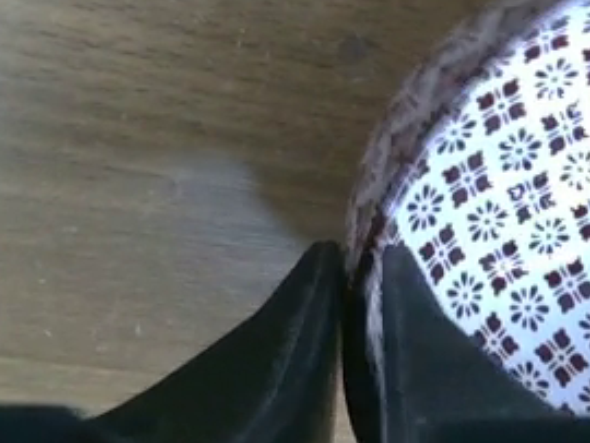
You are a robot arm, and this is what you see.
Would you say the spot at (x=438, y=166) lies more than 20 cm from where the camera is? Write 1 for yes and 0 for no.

0

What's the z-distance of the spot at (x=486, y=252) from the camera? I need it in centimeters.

~18.4 cm.

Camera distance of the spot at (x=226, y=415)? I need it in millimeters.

~87 mm.

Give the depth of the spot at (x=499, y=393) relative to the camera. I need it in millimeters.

~83 mm.

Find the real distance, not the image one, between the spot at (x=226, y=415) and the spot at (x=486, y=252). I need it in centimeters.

~10.9 cm.

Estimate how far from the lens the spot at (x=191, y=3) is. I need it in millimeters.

~161 mm.

